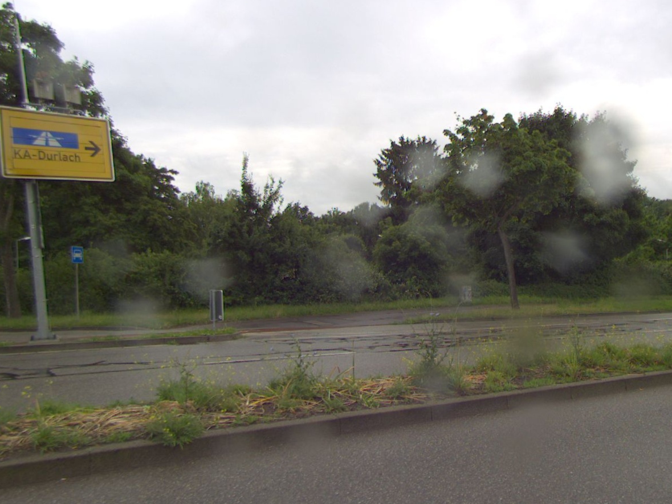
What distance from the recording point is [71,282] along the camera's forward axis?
26145 millimetres

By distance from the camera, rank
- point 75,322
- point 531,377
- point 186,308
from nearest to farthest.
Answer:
point 531,377 < point 75,322 < point 186,308

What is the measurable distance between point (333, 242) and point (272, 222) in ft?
10.8

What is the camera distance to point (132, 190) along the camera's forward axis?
24738 mm

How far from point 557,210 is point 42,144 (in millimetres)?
29396

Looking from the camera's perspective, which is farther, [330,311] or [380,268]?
[380,268]

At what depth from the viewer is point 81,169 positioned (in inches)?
517

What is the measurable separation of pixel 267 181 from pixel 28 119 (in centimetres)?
1653

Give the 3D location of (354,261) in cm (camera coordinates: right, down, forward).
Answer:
(103, 49, 2982)

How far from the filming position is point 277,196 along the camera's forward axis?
2902 centimetres

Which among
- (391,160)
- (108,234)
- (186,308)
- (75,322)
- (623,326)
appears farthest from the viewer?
(391,160)

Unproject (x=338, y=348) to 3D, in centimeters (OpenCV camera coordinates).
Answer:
(7, 179, 1085)

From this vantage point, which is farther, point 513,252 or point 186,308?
point 513,252

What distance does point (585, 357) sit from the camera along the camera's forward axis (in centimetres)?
729

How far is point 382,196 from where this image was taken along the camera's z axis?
192ft

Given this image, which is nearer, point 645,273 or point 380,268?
point 380,268

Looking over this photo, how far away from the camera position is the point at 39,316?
22.5 metres

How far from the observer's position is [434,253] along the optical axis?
32.1 metres

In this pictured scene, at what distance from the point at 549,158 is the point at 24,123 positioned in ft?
63.1

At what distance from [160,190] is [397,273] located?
18.6 meters

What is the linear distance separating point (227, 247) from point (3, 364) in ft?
57.5

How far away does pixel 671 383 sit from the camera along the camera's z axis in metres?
7.14

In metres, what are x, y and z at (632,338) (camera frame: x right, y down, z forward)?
(4.62, 1.30, 8.38)
